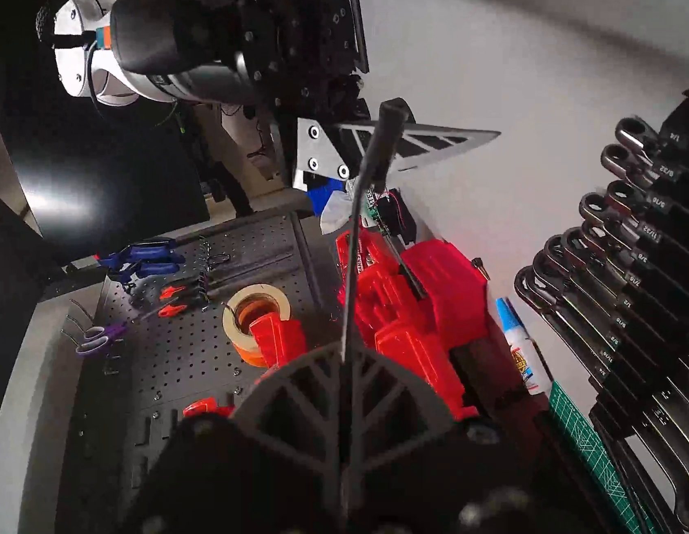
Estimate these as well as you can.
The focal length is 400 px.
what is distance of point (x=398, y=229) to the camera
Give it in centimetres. Roughly 77.8 cm.
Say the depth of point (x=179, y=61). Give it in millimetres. Roughly 148 mm.
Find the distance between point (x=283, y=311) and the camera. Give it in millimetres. Roughly 664 mm.
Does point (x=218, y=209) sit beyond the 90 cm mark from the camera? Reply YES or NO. YES.
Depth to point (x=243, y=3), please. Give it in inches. Roughly 6.1 in.
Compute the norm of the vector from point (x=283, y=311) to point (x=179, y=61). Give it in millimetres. Roughly 541 mm.
